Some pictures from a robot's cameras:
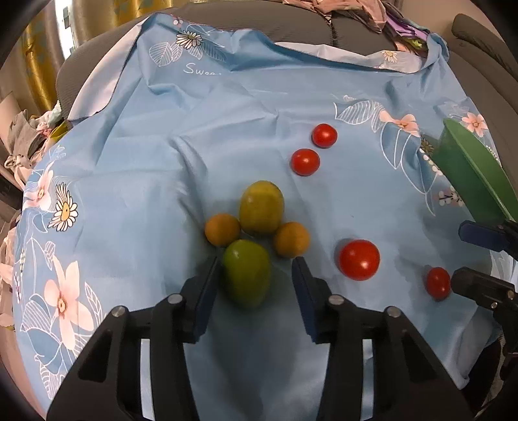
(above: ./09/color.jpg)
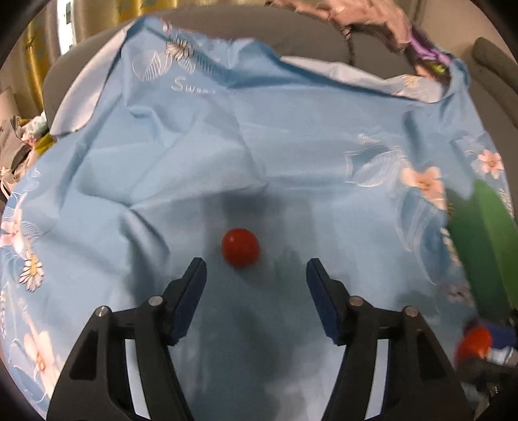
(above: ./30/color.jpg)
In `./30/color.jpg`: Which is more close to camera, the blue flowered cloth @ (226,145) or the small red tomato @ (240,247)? The small red tomato
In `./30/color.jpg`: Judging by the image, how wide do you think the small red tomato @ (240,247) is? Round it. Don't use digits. Three centimetres
